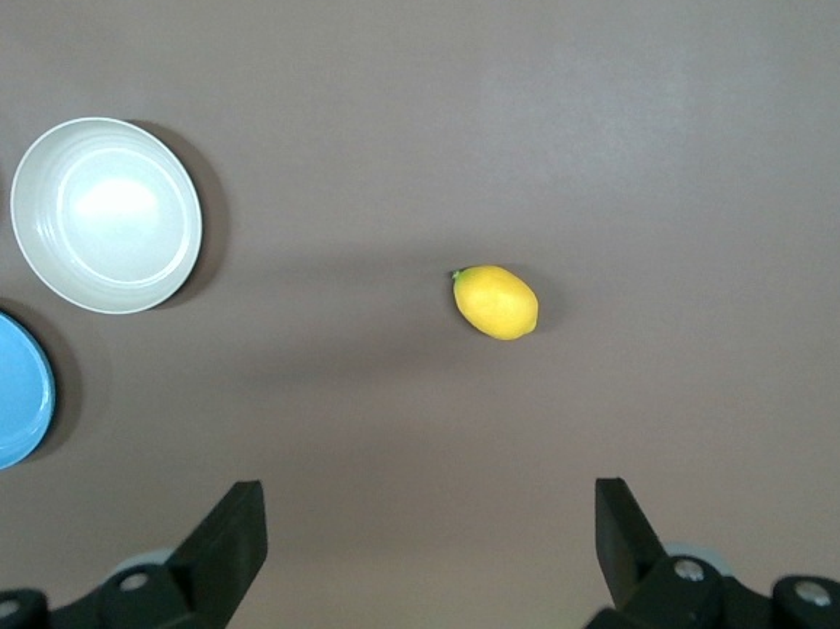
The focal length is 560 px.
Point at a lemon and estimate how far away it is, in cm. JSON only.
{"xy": [496, 301], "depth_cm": 52.6}
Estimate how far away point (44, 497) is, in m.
0.65
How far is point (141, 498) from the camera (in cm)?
64.1
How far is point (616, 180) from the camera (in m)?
0.55
